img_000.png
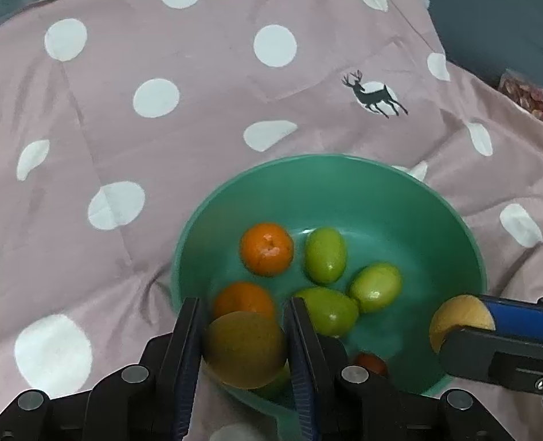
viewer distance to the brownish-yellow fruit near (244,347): 10 cm
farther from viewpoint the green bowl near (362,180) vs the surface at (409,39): the surface at (409,39)
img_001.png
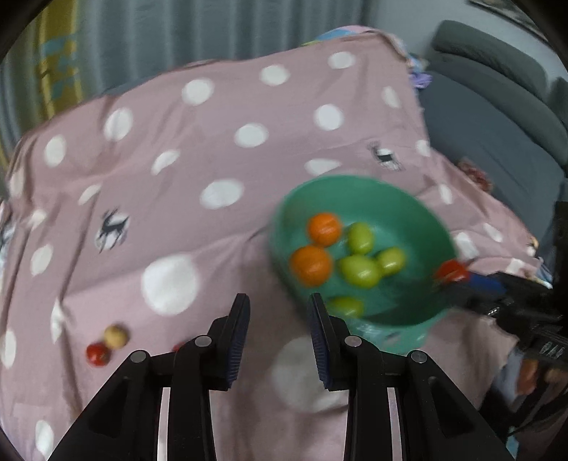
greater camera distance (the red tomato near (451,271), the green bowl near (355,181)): the green bowl
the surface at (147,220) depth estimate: 30 cm
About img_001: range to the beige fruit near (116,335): 17 cm
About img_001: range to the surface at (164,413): 12 cm
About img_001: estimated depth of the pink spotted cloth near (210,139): 45 cm
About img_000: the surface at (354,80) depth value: 51 cm
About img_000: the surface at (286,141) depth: 39 cm
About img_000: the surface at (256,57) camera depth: 50 cm
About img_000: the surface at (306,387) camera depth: 8 cm
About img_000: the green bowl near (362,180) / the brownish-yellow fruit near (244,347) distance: 22 cm
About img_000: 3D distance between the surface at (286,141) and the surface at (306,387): 34 cm
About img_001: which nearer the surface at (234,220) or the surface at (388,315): the surface at (388,315)
